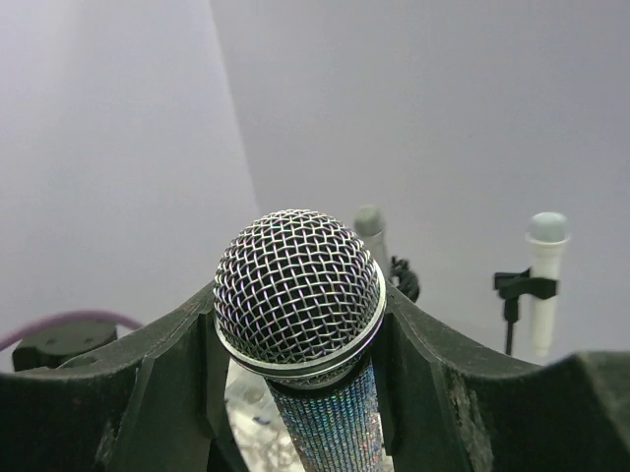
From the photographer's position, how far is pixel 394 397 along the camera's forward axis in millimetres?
101

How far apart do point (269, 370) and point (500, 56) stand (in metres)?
0.63

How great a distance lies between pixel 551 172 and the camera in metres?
0.60

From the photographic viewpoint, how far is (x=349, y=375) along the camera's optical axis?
11.5 centimetres

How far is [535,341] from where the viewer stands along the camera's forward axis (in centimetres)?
58.8

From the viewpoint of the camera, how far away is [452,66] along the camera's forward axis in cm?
62.1

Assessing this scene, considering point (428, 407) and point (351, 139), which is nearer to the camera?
point (428, 407)

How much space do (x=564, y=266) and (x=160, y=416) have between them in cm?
71.6

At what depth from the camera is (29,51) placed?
61.6 centimetres

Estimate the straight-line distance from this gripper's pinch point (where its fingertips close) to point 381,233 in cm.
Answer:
44.5

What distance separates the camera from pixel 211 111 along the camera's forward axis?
2.960ft

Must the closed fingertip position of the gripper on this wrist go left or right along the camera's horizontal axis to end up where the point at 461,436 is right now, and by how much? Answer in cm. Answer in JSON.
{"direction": "right", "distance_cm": 2.8}

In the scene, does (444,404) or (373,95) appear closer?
(444,404)

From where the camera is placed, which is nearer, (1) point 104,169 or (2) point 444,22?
(2) point 444,22

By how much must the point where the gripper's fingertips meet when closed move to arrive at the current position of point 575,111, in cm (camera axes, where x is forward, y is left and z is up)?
(39.6, -37.4, 20.0)

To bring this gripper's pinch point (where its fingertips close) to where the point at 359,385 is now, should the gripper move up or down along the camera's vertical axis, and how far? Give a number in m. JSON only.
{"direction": "down", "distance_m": 0.026}

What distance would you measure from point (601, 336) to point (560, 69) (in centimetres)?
44.1

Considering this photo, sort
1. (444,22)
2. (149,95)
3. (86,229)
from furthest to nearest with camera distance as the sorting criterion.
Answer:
(149,95), (86,229), (444,22)

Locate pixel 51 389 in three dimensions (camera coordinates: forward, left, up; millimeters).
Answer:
(46, 32, -18)

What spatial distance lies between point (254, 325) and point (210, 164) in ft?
2.88

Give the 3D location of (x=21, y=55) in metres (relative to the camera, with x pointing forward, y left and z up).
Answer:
(0.609, 0.472, 0.291)

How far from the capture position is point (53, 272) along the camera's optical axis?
0.69 metres

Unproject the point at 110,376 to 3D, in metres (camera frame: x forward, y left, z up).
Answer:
(0.061, 0.033, -0.022)

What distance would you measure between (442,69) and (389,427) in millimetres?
647

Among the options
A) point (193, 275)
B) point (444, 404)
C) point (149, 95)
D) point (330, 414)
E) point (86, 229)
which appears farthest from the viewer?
point (193, 275)

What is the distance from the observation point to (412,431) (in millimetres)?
82
